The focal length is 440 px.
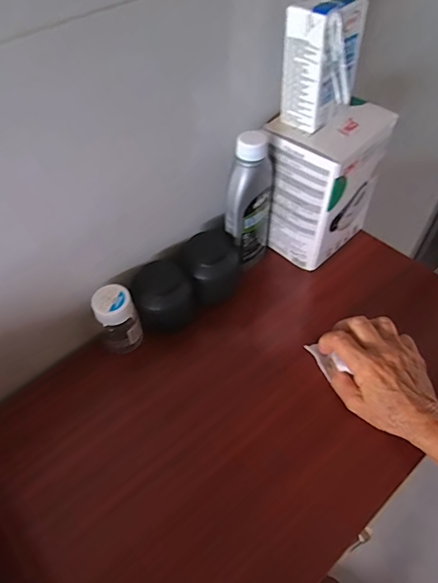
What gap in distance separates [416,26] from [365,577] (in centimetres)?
135.3

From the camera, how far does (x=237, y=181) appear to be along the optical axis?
1.500 feet

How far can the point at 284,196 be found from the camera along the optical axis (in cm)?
49.7

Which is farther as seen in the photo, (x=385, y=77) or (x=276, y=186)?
(x=385, y=77)

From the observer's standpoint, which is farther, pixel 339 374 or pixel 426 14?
pixel 426 14

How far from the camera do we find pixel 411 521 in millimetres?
1065

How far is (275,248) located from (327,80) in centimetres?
20.6

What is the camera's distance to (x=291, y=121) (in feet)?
1.511

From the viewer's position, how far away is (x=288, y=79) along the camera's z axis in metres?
0.435

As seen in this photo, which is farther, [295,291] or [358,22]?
[295,291]

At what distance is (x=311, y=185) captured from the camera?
1.517 ft

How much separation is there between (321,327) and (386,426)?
0.243 metres

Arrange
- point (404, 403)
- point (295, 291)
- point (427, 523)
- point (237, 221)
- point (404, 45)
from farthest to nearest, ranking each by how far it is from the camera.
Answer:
point (404, 45)
point (427, 523)
point (295, 291)
point (237, 221)
point (404, 403)

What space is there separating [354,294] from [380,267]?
0.161 ft

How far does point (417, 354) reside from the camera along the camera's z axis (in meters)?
0.435

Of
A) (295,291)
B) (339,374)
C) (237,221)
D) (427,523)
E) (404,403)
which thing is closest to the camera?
(404,403)

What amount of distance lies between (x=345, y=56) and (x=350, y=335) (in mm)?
266

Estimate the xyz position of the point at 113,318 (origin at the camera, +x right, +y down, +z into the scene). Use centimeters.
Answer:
(-10.5, 2.7, 43.4)

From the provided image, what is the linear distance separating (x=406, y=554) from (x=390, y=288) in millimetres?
830

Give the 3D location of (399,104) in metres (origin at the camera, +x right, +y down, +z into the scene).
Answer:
(0.488, -0.505, 1.216)

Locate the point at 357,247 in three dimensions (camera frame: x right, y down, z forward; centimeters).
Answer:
(18.4, -5.9, 58.8)

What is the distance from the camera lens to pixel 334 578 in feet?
3.535

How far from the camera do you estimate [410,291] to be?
57.2 cm
